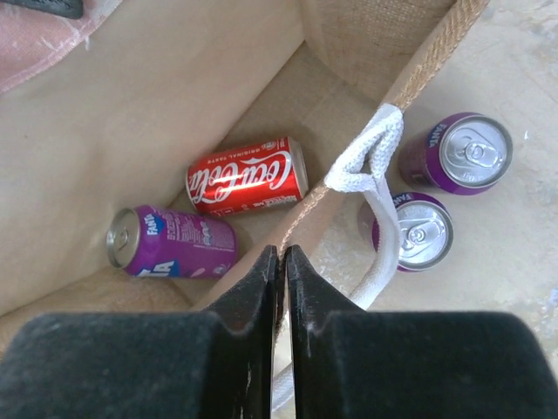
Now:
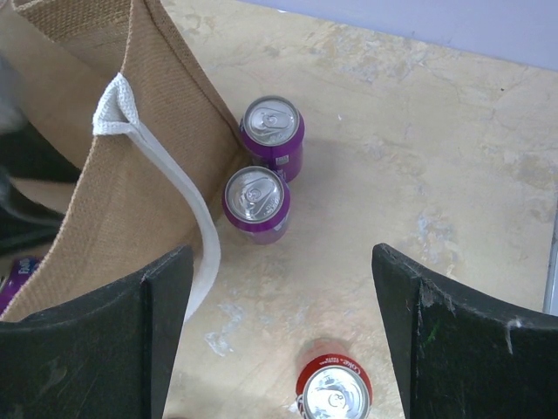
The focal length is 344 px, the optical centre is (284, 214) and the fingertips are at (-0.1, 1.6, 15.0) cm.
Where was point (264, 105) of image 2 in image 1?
[475, 126]
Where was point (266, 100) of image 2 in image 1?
[478, 121]
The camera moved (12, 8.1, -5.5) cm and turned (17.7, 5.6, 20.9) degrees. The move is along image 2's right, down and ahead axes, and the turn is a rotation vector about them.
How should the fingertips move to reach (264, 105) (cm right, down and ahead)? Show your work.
Match in image 1: (475, 126)
Lens distortion: small
Corrected for the turn = (475, 126) rotated by (-17.7, -5.6, -20.9) degrees = (404, 183)
Shift in x = 404 − 264 = 140 px
Pixels from centre = 404 − 284 = 120 px
Depth = (focal length × move right − pixels from centre × move ahead) / shift = (344 × 12 − 120 × (-5.5)) / 140 = (4128 − (-660)) / 140 = 4788 / 140 = 34.2 cm
Right of the camera = (x − centre x) × depth / focal length = (264 − 284) × 34.2 / 344 = -2.0 cm
Down from the camera = (y − centre y) × depth / focal length = (105 − 214) × 34.2 / 344 = -10.8 cm
Offset = (right, down, depth) − fingertips = (-2.0, -10.8, 34.2) − (-0.1, 1.6, 15.0) = (-1.9, -12.4, 19.2) cm
Would the fingertips close on that exact spot? no
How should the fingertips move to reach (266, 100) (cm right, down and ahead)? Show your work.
Match in image 1: (478, 121)
Lens distortion: small
Corrected for the turn = (478, 121) rotated by (-17.7, -5.6, -20.9) degrees = (404, 178)
Shift in x = 404 − 266 = 138 px
Pixels from centre = 404 − 284 = 120 px
Depth = (focal length × move right − pixels from centre × move ahead) / shift = (344 × 12 − 120 × (-5.5)) / 138 = (4128 − (-660)) / 138 = 4788 / 138 = 34.7 cm
Right of the camera = (x − centre x) × depth / focal length = (266 − 284) × 34.7 / 344 = -1.8 cm
Down from the camera = (y − centre y) × depth / focal length = (100 − 214) × 34.7 / 344 = -11.5 cm
Offset = (right, down, depth) − fingertips = (-1.8, -11.5, 34.7) − (-0.1, 1.6, 15.0) = (-1.7, -13.1, 19.7) cm
Would the fingertips close on that exact spot? no
